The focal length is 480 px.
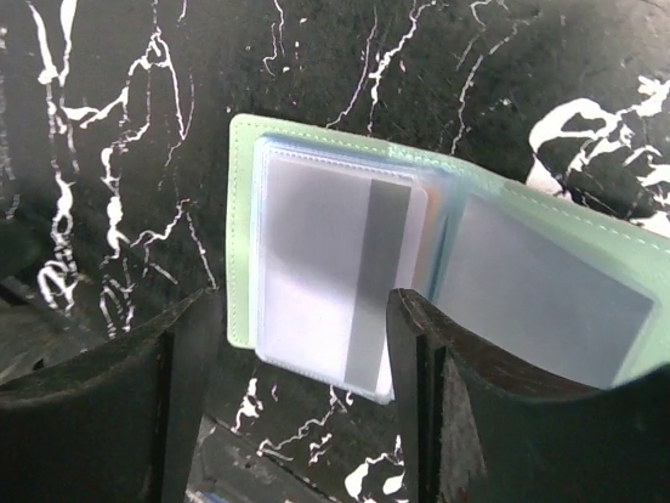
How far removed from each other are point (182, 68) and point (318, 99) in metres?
0.06

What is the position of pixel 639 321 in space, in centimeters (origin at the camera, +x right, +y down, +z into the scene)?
(8.0, 1.8, 12.6)

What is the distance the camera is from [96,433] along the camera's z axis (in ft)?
0.21

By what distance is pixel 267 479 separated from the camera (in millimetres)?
265

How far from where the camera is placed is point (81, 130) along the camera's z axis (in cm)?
21.3

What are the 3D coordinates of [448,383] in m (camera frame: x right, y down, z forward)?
(0.020, 0.024, 0.086)

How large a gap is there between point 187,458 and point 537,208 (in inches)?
4.45

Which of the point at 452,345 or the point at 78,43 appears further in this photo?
the point at 78,43

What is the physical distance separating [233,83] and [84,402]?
0.452 feet

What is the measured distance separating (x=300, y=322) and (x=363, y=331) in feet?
0.09

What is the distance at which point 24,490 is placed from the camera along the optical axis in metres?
0.05

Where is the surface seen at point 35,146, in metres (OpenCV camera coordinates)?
(-0.148, -0.052, 0.231)

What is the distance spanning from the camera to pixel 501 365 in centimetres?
8.6

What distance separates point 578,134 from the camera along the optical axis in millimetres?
135

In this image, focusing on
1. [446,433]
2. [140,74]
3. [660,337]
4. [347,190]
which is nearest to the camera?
[446,433]

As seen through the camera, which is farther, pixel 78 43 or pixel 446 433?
pixel 78 43

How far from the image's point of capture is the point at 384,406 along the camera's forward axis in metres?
0.20

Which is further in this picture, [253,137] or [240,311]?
[240,311]

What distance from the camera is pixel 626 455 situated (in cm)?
4.4

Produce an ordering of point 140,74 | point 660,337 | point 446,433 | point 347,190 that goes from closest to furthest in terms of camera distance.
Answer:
point 446,433 < point 660,337 < point 347,190 < point 140,74

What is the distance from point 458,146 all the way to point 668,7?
61 mm

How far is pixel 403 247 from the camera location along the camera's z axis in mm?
158

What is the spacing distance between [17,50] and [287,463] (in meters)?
0.24
